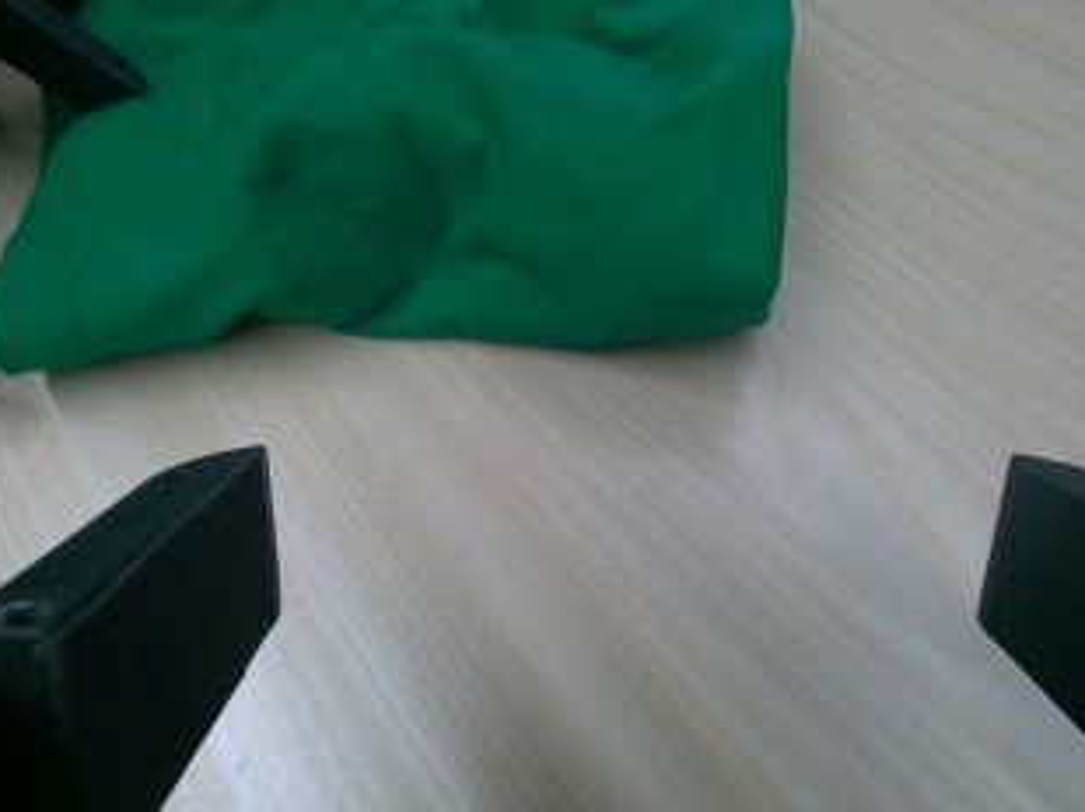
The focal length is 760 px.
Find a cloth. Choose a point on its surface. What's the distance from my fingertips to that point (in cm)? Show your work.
Where the fingertips would meet: at (612, 464), depth ≈ 11.2 cm
Cloth: at (460, 159), depth ≈ 16.6 cm
Forward = object depth − fingertip depth = 16.6 − 11.2 = 5.4 cm
Right of the fingertips ≈ -2.9 cm
Down from the fingertips ≈ -6.4 cm
Straight-line distance = √(forward² + right² + down²) = √(5.4² + (-2.9)² + (-6.4)²) = 8.9 cm
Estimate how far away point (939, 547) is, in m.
0.160
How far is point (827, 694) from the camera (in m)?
0.146
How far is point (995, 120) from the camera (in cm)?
22.6
